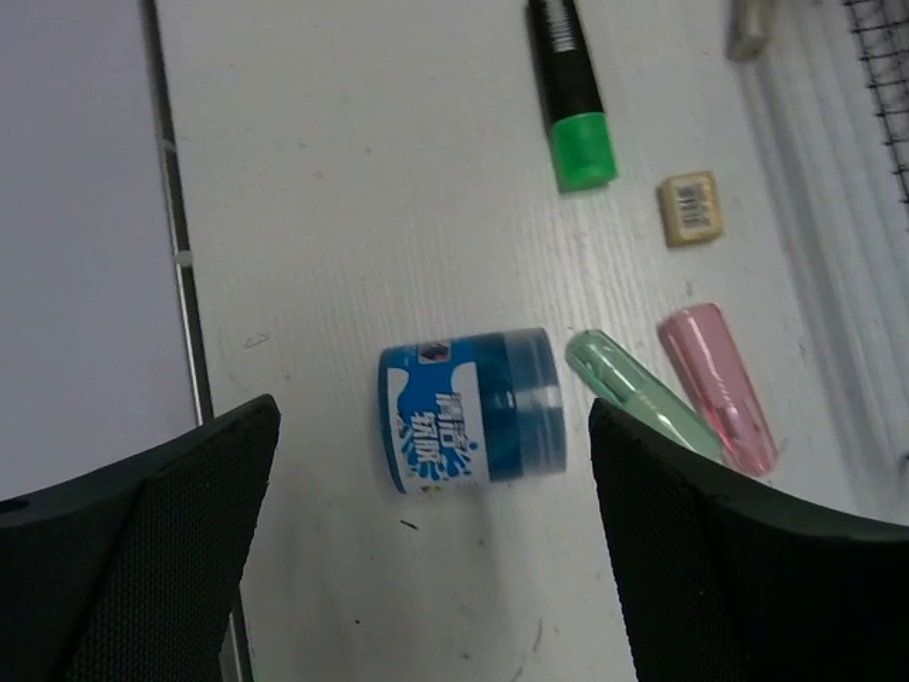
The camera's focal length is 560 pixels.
Is the green marker @ (578,128) on the left or right of the gripper as seen in the photo?

right

Is the blue jar @ (472,404) on the left or right of the gripper as seen in the photo?

right

Is the black rack @ (878,22) on the left or right of the gripper as seen in the photo?

right

After a 89 mm push forward along its pointing axis, is the end effector still shy of the black rack @ (878,22)? Return a boolean.

True

Along the gripper's forward direction, how far do the fingertips have left to the blue jar @ (472,404)? (Unit: millimeters) Roughly is fine. Just the number.

37

How far ahead along the tool axis is the green marker @ (578,128) from the TCP? (Unit: millimeters) Roughly is fine. Just the number.

170

